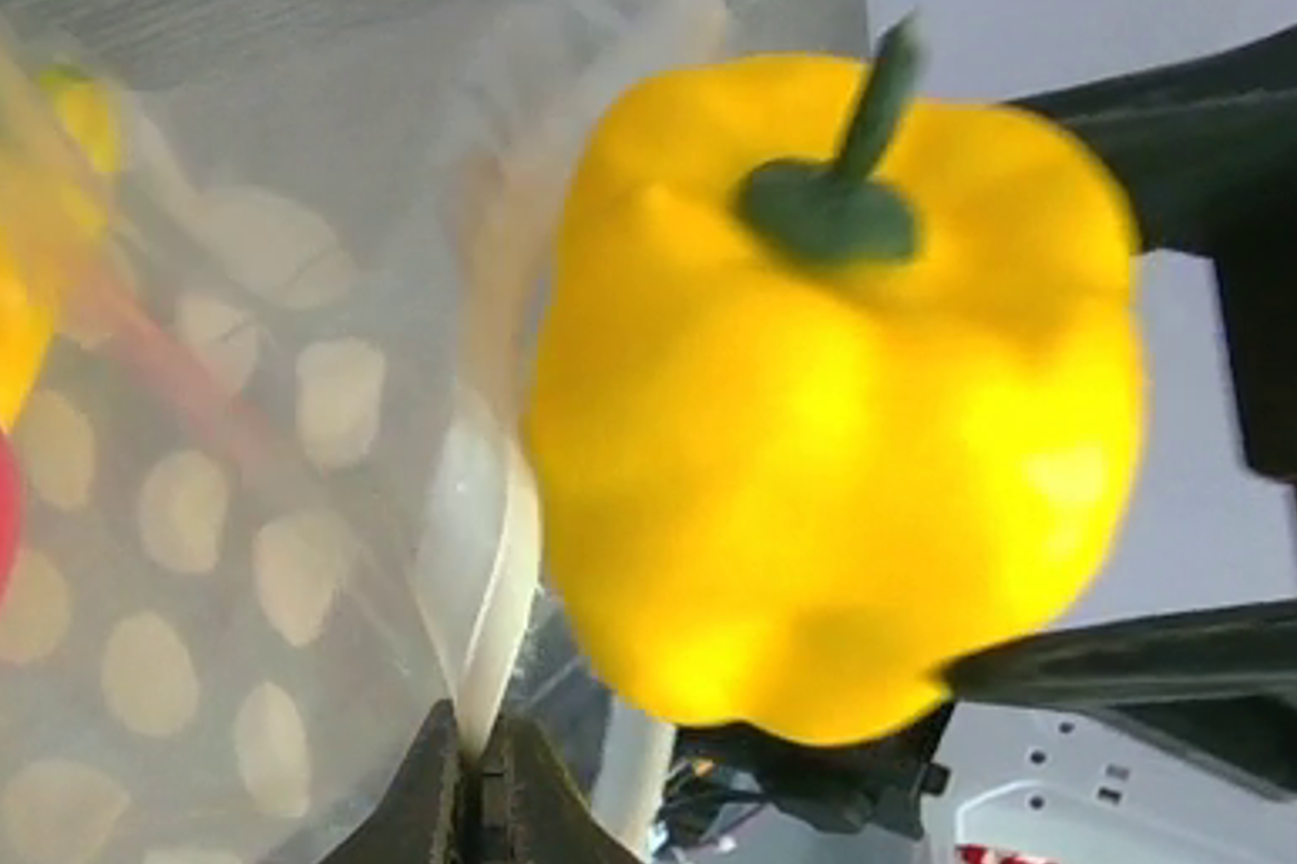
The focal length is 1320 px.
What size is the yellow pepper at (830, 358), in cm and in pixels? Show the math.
True size ≈ 8.5 cm
Edge pixels: (815, 56), (850, 741)
Size in the image = sqrt((850 - 815)^2 + (741 - 56)^2) = 686 px
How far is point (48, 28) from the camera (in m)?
0.357
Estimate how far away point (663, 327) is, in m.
0.144
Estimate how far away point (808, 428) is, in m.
0.143
